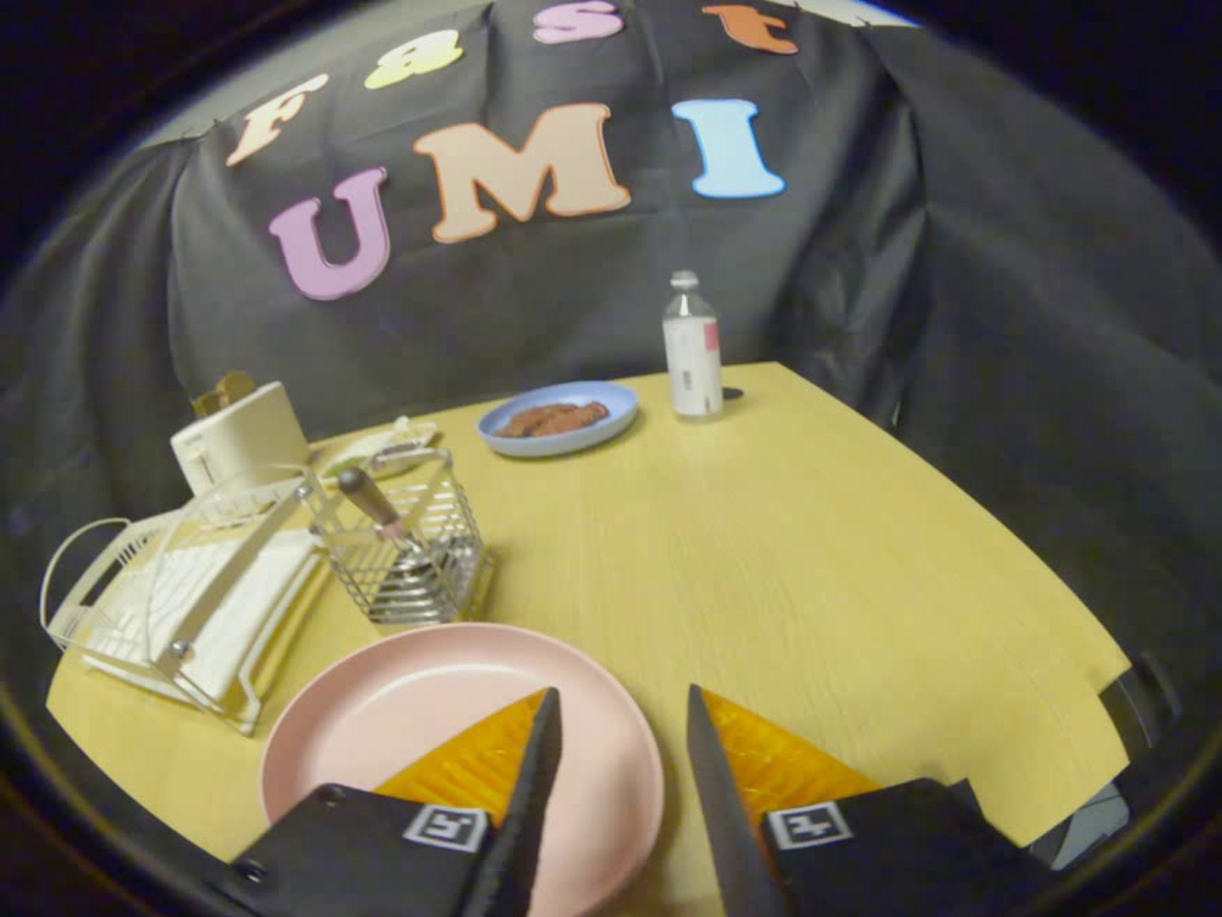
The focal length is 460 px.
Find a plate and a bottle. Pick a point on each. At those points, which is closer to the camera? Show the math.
Plate: at (615, 395), depth ~ 56.6 cm
Bottle: at (689, 318), depth ~ 44.1 cm
Depths: 44.1 < 56.6
Closer: bottle
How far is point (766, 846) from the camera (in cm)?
6.1
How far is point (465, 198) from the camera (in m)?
0.568
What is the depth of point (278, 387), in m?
0.534
